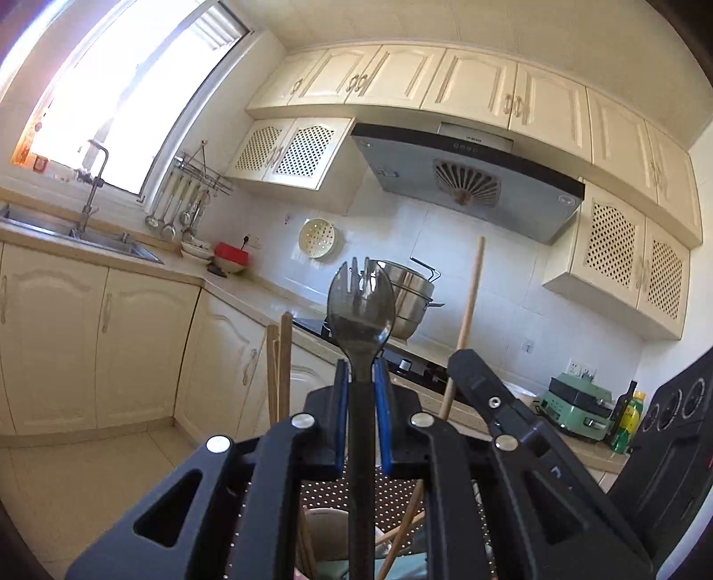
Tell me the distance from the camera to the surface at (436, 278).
124.8cm
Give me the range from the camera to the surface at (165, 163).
108.6cm
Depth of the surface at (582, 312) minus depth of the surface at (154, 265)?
20.1cm
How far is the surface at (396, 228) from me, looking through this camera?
134.8cm
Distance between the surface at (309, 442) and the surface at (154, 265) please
101.8cm
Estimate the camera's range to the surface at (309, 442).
7.7cm
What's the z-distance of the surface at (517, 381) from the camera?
106.3cm
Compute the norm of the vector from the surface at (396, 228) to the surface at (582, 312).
103.6cm
